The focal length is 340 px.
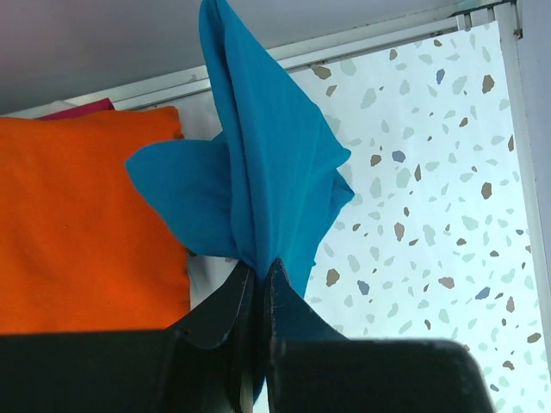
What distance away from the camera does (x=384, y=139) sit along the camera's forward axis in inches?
13.70

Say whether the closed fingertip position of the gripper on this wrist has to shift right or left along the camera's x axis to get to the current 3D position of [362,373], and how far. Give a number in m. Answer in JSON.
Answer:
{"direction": "right", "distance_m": 0.016}

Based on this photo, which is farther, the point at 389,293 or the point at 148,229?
the point at 389,293

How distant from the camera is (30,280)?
0.746 ft

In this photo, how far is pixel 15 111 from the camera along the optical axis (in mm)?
303

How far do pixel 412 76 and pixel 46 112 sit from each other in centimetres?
35.5

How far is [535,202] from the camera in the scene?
1.287ft

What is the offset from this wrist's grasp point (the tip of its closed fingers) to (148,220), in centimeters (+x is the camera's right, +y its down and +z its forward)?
(-9.0, -1.6, 9.9)

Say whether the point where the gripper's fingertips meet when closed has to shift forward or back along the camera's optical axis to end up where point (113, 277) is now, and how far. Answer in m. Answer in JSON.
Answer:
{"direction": "forward", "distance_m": 0.098}

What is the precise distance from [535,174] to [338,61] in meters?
0.268

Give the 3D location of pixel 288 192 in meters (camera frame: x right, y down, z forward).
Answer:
(0.003, -0.008, 0.149)

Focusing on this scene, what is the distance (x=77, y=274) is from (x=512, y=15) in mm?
500

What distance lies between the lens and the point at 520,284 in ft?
1.326

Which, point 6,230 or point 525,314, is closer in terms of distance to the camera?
point 6,230

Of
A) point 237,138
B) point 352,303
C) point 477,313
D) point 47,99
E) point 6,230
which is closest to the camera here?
point 237,138

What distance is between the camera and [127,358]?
32mm

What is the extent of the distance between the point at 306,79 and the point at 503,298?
13.67 inches

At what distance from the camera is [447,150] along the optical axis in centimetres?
36.2

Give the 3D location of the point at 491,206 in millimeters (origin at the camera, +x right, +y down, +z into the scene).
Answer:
(242, -3, 382)

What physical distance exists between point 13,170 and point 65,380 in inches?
9.89

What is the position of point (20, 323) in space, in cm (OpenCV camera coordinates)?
(-17.9, 7.9, 22.8)

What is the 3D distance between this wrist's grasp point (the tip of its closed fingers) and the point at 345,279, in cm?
23.2

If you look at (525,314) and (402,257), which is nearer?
(402,257)

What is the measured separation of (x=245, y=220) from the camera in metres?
0.134

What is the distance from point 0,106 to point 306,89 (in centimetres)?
27.2

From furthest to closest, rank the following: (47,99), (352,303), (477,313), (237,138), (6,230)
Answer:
(477,313)
(352,303)
(47,99)
(6,230)
(237,138)

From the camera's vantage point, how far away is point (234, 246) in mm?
140
